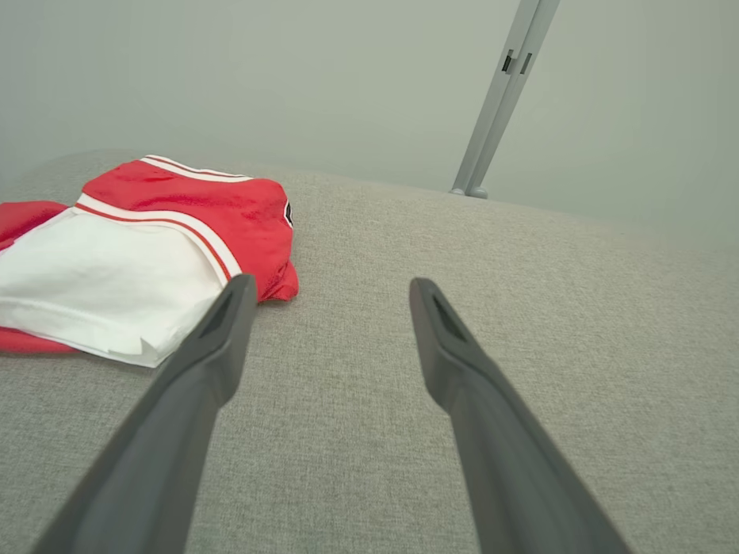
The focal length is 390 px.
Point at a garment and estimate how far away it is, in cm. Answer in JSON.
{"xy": [108, 282], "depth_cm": 21.2}
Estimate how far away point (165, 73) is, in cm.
65.2
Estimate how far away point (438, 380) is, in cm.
8.0
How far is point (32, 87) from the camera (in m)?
0.666
